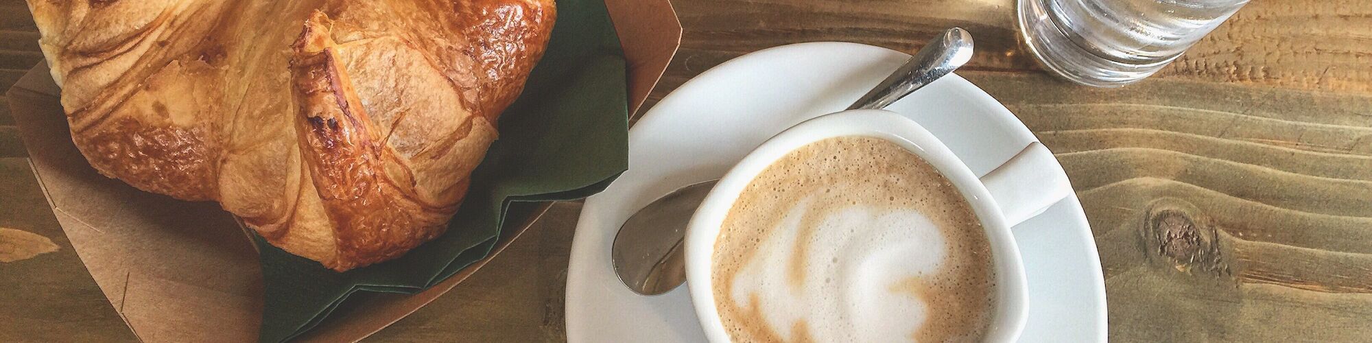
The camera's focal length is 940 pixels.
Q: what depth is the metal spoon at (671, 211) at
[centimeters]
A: Approximately 29.3 cm
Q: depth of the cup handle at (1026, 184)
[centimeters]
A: Approximately 25.3 cm
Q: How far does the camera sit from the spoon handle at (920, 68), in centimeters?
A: Approximately 27.7 cm
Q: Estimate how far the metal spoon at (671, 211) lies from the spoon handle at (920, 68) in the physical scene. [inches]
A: Approximately 3.4 in
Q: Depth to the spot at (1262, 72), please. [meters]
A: Approximately 0.330 m
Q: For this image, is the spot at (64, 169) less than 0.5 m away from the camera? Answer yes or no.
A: Yes
